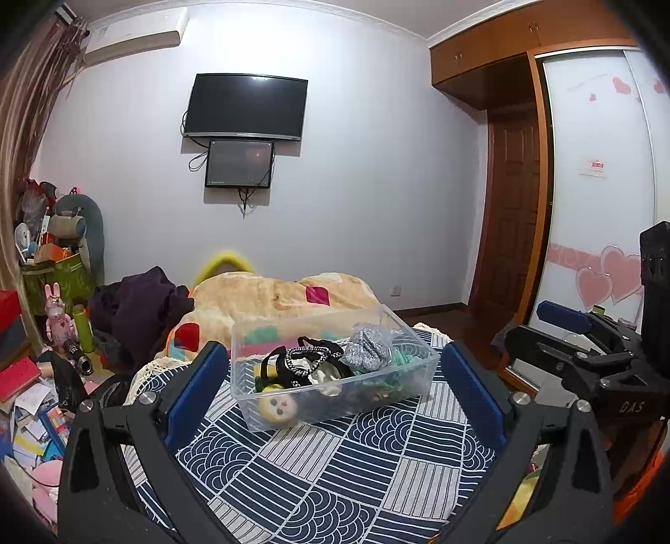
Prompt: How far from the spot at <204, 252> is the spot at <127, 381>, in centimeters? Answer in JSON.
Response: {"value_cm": 109.1}

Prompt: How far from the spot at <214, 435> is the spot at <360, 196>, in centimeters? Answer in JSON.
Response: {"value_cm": 168.0}

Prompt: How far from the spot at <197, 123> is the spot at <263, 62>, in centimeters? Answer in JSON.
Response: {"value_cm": 61.1}

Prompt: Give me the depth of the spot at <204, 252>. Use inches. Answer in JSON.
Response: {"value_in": 57.5}

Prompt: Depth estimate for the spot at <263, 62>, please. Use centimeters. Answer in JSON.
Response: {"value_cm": 123.0}

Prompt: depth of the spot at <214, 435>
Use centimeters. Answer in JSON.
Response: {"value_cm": 24.0}

